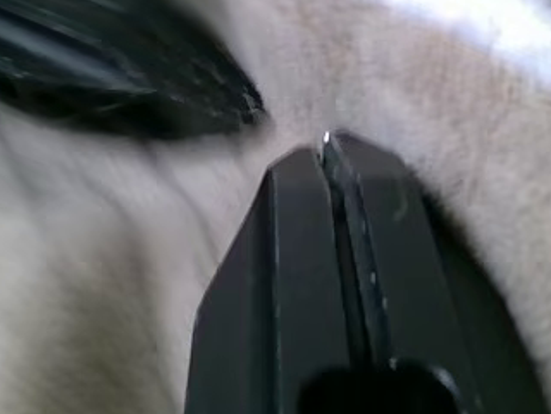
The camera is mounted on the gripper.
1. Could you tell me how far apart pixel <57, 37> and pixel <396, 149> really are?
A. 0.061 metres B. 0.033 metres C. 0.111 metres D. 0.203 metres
A
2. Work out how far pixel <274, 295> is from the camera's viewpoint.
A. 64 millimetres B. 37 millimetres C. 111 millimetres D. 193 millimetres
A
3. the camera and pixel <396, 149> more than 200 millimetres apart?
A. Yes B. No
B
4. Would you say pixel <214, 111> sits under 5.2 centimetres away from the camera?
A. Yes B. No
B
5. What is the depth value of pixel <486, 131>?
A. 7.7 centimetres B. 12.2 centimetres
A
